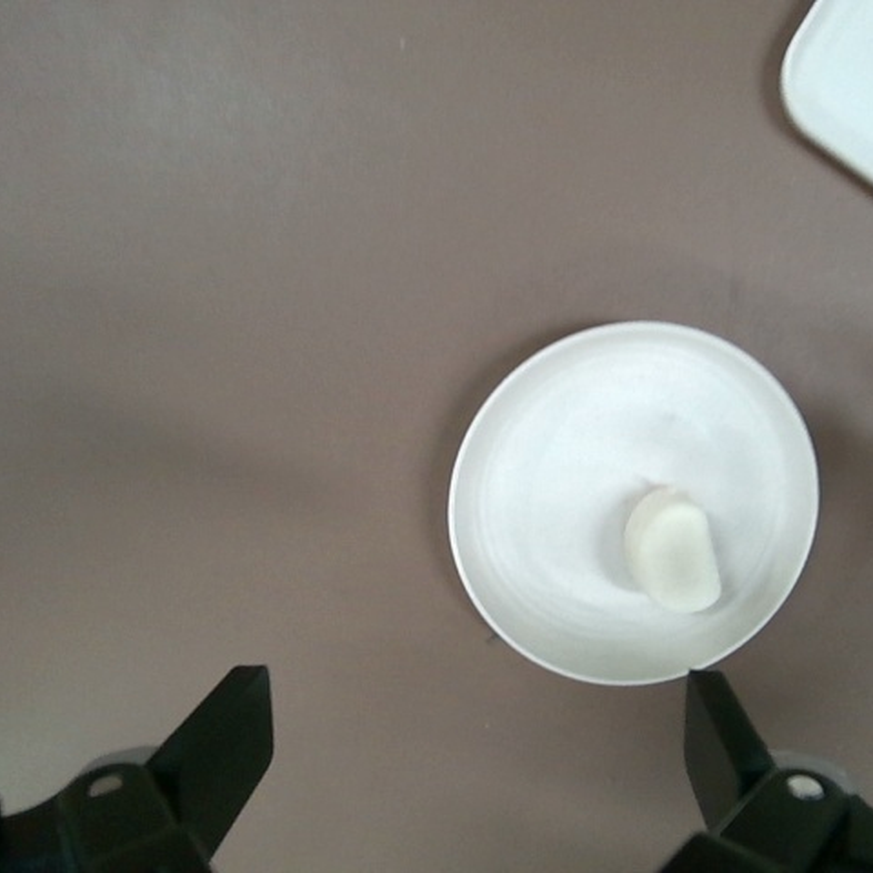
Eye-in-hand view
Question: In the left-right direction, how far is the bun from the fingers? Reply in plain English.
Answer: 8.9 centimetres to the right, approximately.

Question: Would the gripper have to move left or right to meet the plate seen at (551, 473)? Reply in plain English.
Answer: Right, that's it.

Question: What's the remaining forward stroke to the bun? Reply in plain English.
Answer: 20.1 centimetres ahead.

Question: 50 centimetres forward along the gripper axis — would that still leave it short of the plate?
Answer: No.

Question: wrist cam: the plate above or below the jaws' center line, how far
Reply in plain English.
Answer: 2.6 centimetres up relative to the gripper axis.

